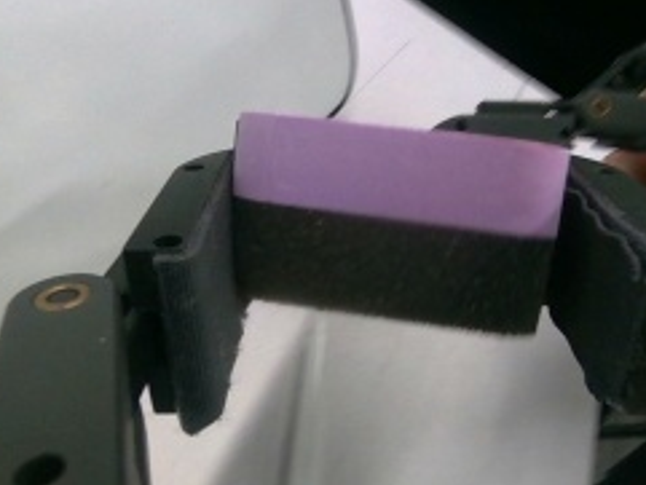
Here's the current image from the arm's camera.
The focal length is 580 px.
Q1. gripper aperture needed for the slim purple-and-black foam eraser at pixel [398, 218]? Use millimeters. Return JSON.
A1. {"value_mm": 34}

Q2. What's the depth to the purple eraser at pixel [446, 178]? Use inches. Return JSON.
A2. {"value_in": 3.8}

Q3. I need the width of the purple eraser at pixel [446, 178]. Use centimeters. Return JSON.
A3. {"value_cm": 1.5}

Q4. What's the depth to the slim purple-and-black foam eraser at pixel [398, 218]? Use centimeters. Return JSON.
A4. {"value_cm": 9.9}

